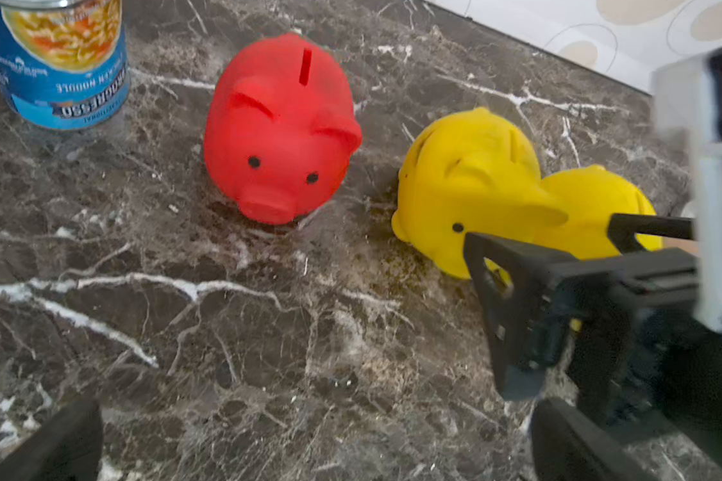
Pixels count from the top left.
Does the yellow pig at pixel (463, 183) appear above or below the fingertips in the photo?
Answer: above
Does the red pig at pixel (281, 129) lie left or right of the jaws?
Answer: left
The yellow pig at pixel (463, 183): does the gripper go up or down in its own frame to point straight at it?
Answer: down
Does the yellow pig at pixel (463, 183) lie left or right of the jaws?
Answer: right
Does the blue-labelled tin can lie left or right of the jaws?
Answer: left
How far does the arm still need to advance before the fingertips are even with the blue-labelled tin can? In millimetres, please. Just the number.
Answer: 175
